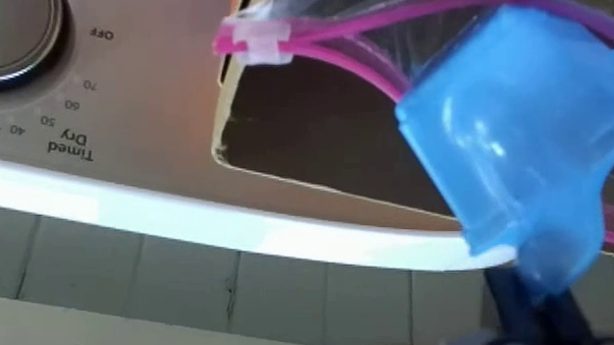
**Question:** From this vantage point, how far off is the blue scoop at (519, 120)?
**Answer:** Maybe 15.2 cm.

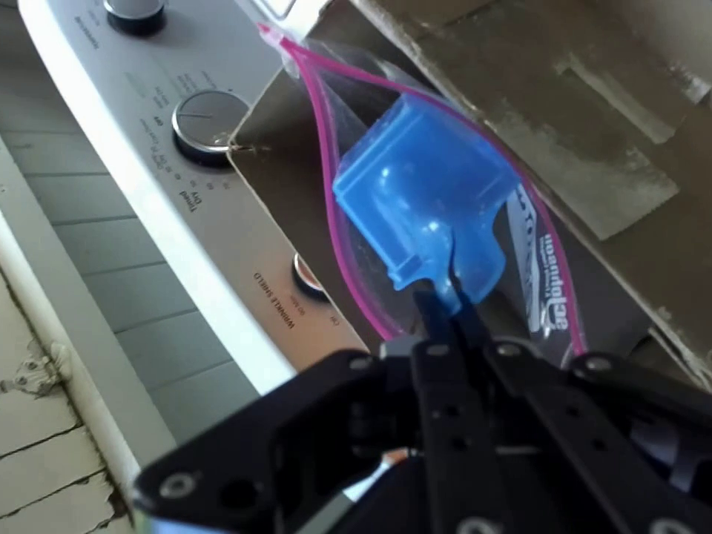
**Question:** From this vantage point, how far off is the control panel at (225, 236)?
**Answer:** Maybe 41.4 cm.

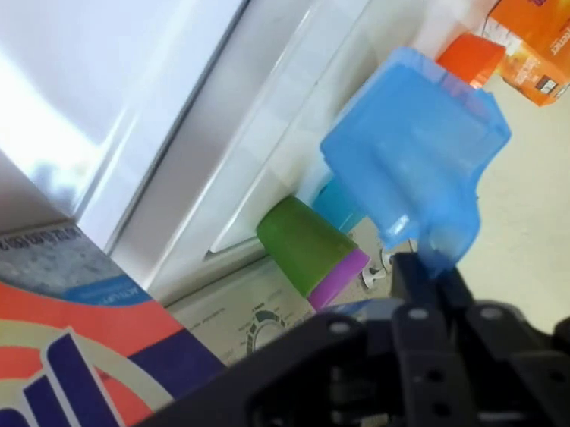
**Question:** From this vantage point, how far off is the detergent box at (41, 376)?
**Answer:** Maybe 20.4 cm.

